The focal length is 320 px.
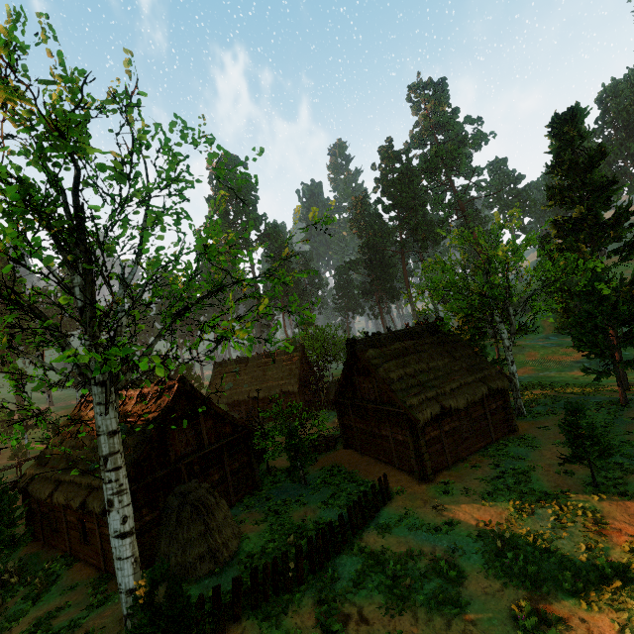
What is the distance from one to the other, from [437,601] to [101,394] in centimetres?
1175

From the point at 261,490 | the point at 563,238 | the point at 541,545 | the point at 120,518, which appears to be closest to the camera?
the point at 120,518

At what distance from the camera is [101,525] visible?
577 inches

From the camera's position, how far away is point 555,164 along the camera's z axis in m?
27.6

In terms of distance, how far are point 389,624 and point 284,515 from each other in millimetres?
8095

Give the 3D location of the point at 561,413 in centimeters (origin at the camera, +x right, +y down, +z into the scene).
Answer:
(1667, 659, 2164)

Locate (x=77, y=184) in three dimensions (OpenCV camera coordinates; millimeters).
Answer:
(-4543, -2511, 6020)

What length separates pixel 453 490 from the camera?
1523 centimetres

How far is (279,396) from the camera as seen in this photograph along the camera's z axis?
3675 cm

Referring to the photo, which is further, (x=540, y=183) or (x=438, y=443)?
(x=540, y=183)

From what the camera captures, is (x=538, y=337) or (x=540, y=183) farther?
(x=540, y=183)

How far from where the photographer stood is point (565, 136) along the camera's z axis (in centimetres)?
2697

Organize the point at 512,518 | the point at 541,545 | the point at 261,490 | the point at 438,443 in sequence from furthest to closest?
1. the point at 261,490
2. the point at 438,443
3. the point at 512,518
4. the point at 541,545

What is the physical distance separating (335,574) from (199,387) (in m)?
52.1

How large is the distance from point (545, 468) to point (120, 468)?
18342 millimetres

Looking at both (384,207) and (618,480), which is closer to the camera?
(618,480)

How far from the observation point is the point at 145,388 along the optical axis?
1852 cm

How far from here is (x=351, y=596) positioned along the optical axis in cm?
1052

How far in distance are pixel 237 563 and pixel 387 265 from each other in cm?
6099

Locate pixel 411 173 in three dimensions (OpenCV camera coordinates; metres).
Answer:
(18.74, -28.35, 62.78)

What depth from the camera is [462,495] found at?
48.5 ft

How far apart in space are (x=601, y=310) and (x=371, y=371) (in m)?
16.0

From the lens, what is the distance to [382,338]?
69.7ft
